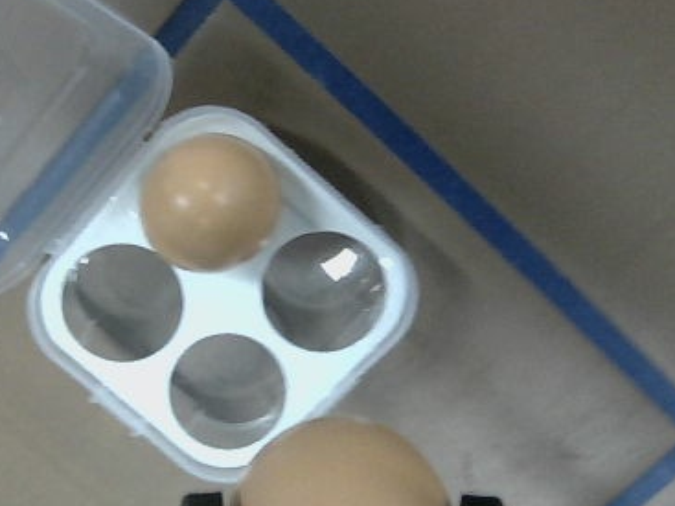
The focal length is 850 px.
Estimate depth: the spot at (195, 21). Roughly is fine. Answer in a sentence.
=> The z-distance from the camera to the spot at (195, 21) is 11 inches.
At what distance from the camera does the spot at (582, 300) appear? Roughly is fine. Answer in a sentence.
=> The camera is separated from the spot at (582, 300) by 12 inches.
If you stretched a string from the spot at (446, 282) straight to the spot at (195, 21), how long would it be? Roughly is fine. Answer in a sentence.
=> Taking depth into account, the spot at (446, 282) and the spot at (195, 21) are 5 inches apart.
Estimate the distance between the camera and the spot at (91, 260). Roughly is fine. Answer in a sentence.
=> From where the picture was taken, the spot at (91, 260) is about 11 inches away.
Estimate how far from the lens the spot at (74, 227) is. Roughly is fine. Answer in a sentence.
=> The image puts the spot at (74, 227) at a depth of 10 inches.
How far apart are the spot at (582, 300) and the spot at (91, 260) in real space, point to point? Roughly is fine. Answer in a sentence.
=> As the crow flies, the spot at (582, 300) to the spot at (91, 260) is 7 inches.
